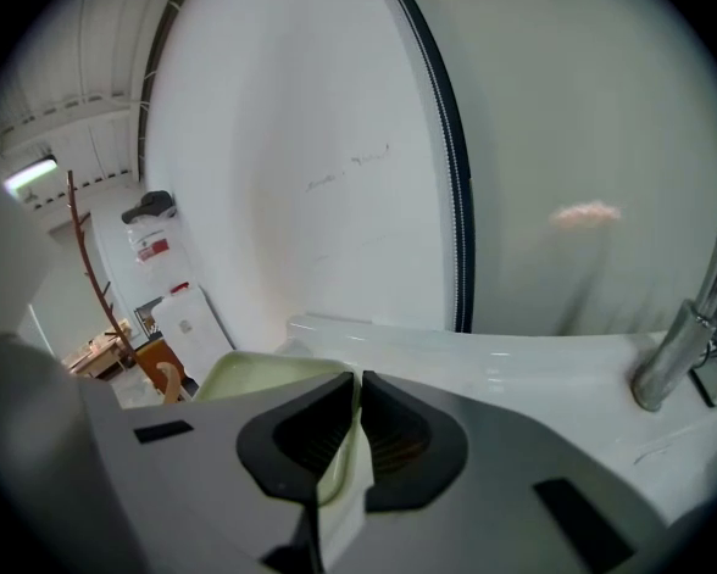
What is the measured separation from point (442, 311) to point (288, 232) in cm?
24.6

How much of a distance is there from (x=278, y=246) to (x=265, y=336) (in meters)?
0.377

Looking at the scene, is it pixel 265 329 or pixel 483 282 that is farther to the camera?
pixel 265 329

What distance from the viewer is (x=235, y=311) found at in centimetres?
63.3

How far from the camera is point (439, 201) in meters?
0.153

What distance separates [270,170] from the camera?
235mm

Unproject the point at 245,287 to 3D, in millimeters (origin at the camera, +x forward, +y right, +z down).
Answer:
(468, -314, 1)

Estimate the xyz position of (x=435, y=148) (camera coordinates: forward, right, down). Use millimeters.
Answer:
(145, 75, -135)

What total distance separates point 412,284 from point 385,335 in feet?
0.260

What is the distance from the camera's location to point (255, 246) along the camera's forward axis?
1.137 ft

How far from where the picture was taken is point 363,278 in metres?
0.233

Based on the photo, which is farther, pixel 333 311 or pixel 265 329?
pixel 265 329

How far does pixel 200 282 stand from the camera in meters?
0.816

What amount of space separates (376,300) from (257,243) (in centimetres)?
26.6

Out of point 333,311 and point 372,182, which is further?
point 333,311

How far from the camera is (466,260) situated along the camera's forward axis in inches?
11.06

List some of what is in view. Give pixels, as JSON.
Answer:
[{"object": "pale green dish", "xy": [259, 375]}]

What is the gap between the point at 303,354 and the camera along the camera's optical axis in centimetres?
29.1
